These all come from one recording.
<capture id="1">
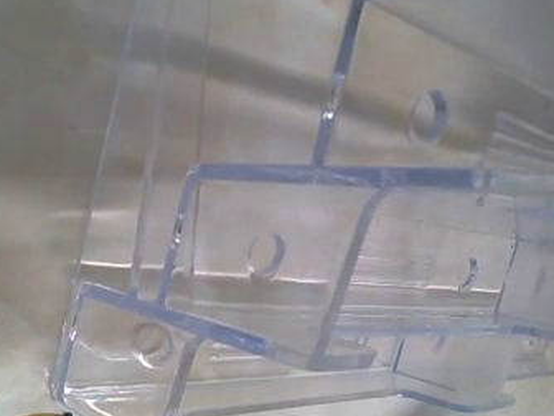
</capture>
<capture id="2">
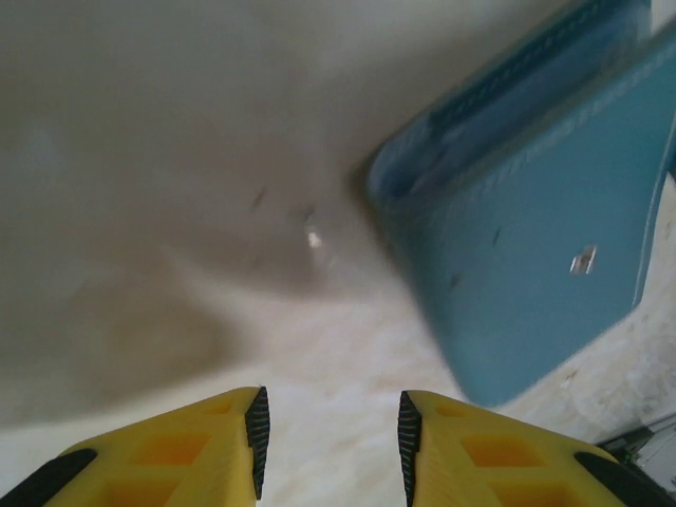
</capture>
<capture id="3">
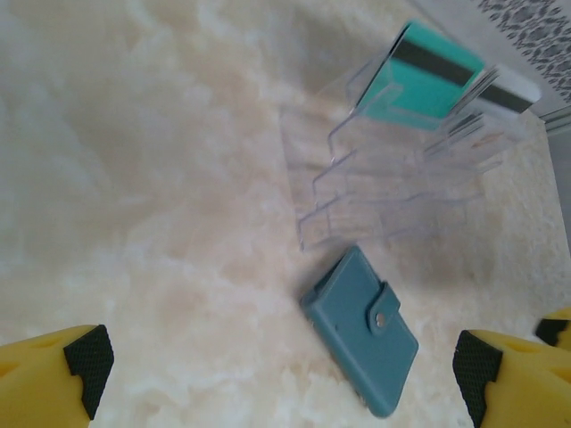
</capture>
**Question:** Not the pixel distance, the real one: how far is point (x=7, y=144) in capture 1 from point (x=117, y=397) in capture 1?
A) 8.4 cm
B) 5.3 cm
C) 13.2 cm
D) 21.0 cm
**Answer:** B) 5.3 cm

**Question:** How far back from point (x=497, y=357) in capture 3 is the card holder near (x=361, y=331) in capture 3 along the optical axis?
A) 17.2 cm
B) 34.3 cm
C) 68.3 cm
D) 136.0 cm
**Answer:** A) 17.2 cm

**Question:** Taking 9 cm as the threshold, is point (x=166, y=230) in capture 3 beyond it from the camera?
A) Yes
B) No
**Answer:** A) Yes

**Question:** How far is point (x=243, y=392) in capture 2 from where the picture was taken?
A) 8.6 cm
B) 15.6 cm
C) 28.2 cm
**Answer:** A) 8.6 cm

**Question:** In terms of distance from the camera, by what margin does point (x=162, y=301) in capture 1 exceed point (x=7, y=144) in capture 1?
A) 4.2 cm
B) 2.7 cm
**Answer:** B) 2.7 cm

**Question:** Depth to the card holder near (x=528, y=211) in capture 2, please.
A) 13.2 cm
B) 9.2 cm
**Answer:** B) 9.2 cm

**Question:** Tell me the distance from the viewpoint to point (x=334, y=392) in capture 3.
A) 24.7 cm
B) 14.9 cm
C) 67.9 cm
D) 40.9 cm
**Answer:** A) 24.7 cm

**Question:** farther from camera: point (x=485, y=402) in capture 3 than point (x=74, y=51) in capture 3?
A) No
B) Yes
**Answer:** A) No

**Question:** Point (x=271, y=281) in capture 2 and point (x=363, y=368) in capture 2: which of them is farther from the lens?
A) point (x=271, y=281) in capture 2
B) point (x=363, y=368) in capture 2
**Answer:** B) point (x=363, y=368) in capture 2

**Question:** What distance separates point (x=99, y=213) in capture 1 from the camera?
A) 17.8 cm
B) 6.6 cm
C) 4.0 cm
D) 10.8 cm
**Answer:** D) 10.8 cm

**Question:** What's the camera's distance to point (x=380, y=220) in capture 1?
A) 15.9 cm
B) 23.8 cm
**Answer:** A) 15.9 cm

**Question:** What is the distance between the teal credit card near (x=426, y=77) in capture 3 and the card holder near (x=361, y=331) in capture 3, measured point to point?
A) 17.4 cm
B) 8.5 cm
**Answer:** A) 17.4 cm

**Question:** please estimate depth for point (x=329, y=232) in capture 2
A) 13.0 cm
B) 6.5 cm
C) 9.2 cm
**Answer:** C) 9.2 cm

